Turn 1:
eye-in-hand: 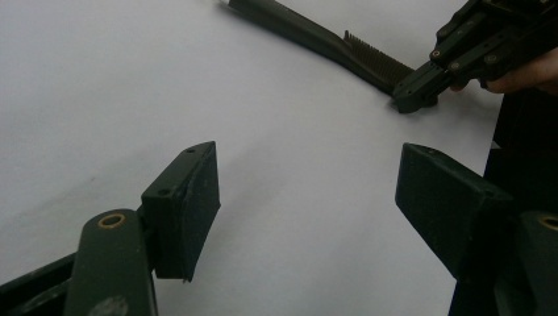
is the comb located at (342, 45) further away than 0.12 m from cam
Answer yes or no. Yes
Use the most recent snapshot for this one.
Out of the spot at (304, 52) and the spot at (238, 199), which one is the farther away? spot at (304, 52)
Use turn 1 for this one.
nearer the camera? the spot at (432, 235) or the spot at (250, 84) spot at (432, 235)
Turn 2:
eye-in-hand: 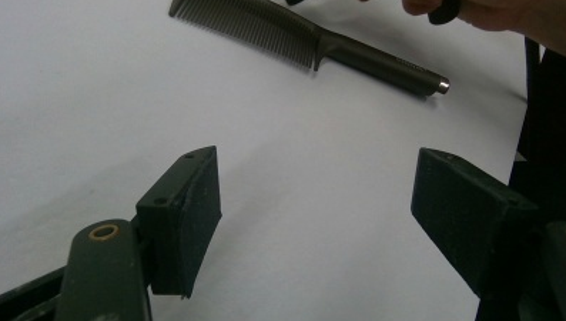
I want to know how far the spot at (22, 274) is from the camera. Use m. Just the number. 0.110
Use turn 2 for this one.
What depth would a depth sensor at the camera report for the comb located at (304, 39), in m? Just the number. 0.232
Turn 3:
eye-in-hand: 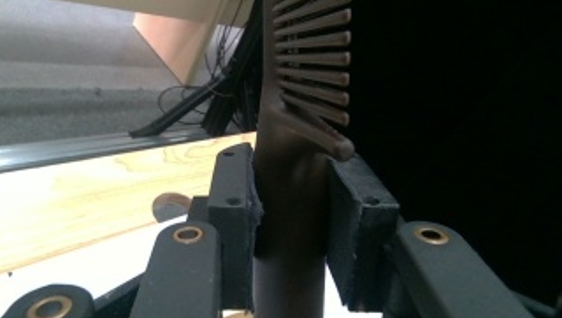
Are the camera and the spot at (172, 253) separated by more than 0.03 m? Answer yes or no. Yes
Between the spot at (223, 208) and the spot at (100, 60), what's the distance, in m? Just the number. 1.879
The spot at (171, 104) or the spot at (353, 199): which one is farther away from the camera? spot at (171, 104)
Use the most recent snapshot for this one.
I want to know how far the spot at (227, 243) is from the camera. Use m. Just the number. 0.080
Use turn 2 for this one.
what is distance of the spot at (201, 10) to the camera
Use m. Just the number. 0.212
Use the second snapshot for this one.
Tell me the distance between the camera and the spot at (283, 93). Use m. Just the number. 0.205
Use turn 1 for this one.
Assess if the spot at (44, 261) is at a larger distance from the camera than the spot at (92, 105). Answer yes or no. No
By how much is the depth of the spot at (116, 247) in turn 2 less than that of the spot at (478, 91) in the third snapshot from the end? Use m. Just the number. 0.261
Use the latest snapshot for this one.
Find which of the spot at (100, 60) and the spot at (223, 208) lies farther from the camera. spot at (100, 60)
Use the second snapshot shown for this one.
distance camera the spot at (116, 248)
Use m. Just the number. 0.060
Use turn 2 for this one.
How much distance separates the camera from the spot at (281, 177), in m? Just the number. 0.172
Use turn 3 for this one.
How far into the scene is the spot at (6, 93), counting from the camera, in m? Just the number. 1.270
